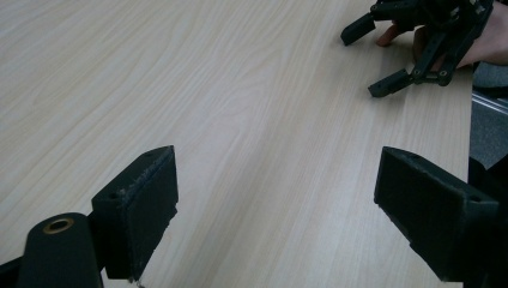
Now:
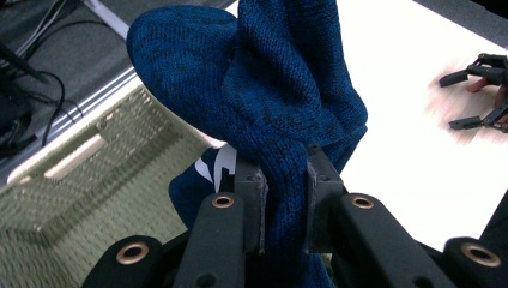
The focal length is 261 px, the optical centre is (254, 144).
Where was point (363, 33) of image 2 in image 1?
out of view
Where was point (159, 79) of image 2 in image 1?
moved
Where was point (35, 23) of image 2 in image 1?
out of view
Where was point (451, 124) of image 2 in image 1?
[371, 90]
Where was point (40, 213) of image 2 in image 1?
out of view
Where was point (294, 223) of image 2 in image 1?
moved
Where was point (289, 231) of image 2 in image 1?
moved
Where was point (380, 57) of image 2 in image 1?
[258, 18]
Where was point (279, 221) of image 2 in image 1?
moved
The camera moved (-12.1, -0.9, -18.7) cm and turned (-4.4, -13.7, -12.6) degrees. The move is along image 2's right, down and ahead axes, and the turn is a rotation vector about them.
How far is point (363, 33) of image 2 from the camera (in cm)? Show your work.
Match in image 1: out of view, so can't triangulate
Depth ≈ 52.5 cm
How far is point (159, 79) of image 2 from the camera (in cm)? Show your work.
Match in image 1: it moved, so can't triangulate
Depth ≈ 10.7 cm
